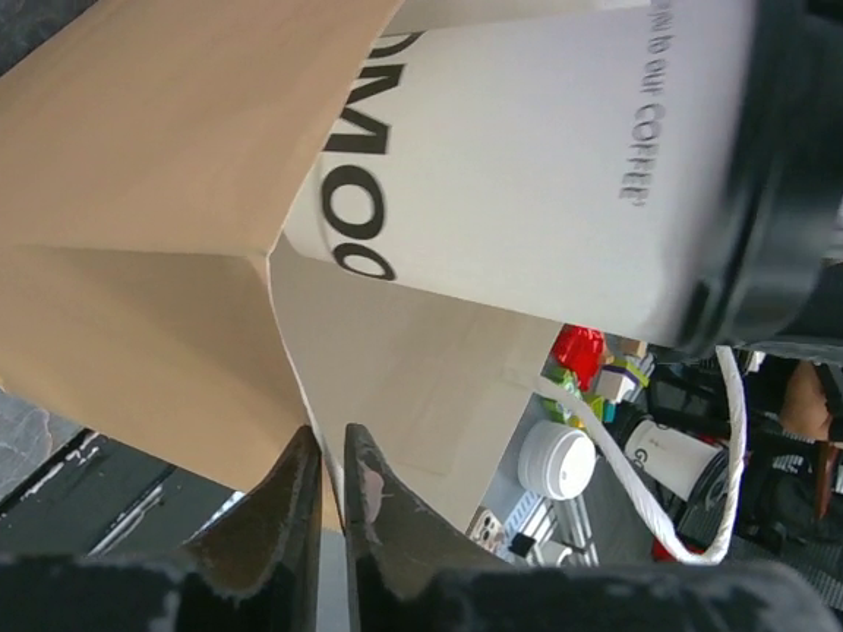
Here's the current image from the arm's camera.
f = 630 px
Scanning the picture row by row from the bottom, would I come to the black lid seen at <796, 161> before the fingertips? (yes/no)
no
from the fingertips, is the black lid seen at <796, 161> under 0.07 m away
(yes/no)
no
